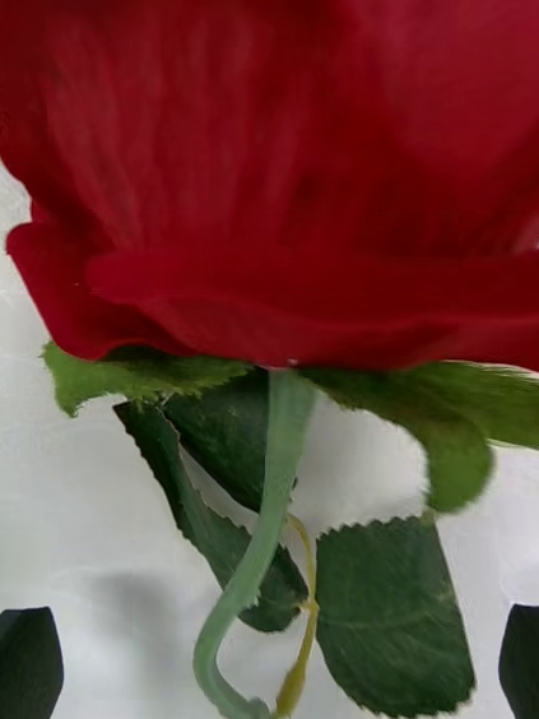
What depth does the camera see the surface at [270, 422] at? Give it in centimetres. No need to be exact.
8
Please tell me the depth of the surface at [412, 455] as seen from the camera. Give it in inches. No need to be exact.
4
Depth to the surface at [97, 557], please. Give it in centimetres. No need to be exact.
12
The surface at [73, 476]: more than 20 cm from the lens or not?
No
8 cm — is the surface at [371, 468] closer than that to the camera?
No
